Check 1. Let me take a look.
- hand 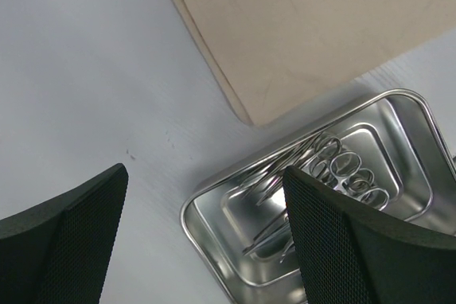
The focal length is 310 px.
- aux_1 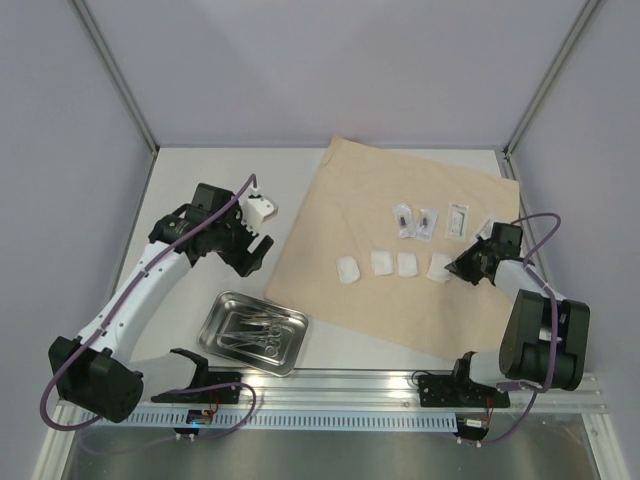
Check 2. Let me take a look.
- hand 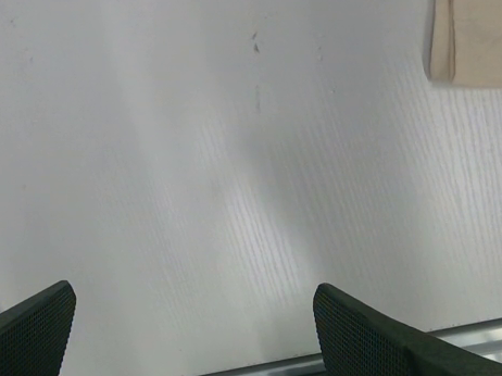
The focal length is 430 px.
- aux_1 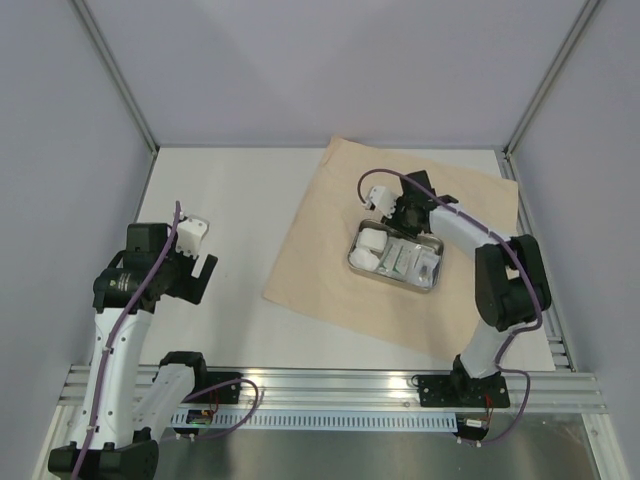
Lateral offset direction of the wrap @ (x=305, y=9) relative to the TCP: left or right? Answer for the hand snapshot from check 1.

right

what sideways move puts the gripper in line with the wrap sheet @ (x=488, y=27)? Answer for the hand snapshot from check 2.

7.1 inches to the right

